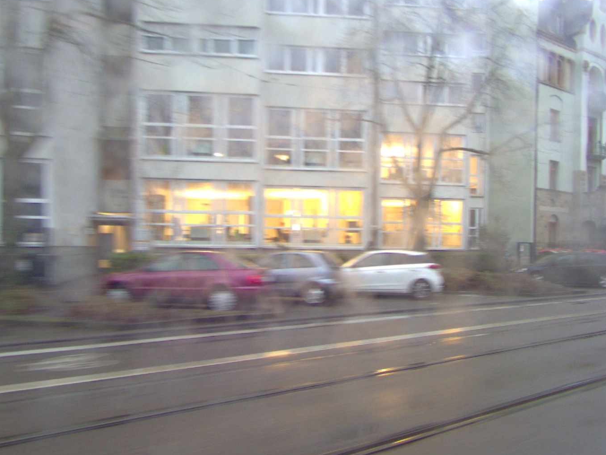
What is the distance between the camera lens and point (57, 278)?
49.8ft

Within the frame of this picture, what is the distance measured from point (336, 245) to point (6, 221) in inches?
599

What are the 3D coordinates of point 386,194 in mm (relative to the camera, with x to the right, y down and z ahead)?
(4881, -1883, 26560)

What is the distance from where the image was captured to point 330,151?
26.6 m

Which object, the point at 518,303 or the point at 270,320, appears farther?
the point at 518,303

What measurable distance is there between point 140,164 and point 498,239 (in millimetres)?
20189

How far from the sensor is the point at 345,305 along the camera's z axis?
1078 centimetres

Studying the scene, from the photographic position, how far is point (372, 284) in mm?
13764

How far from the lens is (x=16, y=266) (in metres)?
9.17

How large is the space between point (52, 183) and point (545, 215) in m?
30.9

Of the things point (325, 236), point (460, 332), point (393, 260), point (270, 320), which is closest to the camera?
point (460, 332)

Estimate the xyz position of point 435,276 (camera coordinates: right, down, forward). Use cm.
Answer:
(397, 142, 1356)

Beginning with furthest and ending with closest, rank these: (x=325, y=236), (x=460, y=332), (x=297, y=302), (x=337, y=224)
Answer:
(x=337, y=224) > (x=325, y=236) > (x=297, y=302) > (x=460, y=332)

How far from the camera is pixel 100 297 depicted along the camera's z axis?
28.2ft

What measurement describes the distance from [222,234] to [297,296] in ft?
24.5

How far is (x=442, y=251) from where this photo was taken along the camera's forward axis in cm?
2338

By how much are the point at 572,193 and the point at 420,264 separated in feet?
84.2

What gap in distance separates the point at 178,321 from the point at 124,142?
21333mm

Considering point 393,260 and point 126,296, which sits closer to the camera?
point 126,296

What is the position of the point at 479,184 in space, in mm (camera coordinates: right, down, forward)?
(12821, -3022, 33316)

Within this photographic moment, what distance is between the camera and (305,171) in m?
21.9

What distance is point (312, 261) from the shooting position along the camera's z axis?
11.8 metres

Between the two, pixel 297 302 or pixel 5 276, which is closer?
pixel 5 276
